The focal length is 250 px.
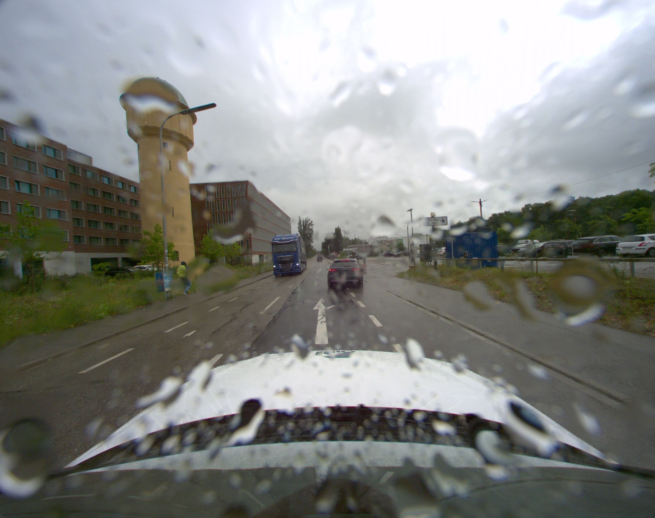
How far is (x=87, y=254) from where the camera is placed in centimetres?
4408

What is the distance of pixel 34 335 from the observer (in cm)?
598

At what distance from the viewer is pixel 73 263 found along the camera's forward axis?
3781 cm

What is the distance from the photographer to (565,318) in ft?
15.9

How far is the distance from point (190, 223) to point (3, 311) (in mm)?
50912

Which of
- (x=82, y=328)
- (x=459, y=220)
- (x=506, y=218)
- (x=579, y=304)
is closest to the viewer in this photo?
(x=579, y=304)

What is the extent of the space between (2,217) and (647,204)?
5355 cm

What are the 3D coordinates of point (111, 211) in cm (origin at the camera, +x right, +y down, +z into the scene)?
(-4472, -923, 4973)

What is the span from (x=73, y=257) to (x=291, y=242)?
3924 centimetres

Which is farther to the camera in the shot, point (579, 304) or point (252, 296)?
point (252, 296)

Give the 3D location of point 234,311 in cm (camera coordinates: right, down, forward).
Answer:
(-310, 167, 775)

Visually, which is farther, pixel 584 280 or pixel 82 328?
pixel 82 328

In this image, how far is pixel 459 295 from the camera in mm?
7864

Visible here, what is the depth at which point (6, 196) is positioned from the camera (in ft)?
99.9

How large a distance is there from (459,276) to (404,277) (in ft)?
13.6

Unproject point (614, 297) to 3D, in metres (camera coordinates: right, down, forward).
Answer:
(6.00, 0.83, 5.21)

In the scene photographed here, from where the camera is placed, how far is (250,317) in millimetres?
6730

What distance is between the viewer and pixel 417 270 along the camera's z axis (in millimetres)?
15757

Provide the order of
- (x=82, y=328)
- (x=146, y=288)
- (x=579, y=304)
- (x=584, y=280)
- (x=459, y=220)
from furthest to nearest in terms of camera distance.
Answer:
(x=459, y=220) > (x=146, y=288) > (x=82, y=328) > (x=584, y=280) > (x=579, y=304)

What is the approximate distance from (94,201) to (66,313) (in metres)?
55.2

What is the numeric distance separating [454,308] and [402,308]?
4.27 feet

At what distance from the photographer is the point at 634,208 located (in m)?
5.79

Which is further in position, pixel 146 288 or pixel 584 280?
pixel 146 288
